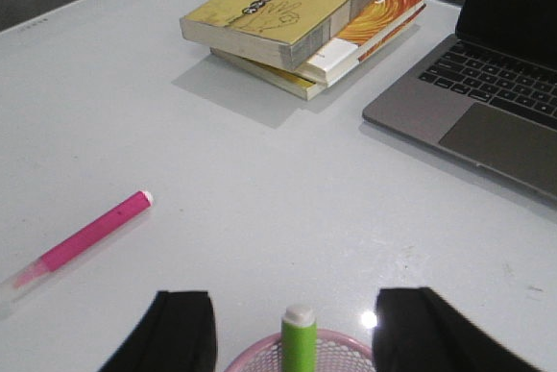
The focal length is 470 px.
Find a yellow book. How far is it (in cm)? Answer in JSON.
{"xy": [272, 20], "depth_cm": 48.4}
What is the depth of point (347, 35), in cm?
51.7
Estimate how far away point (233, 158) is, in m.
0.446
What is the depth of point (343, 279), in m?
0.353
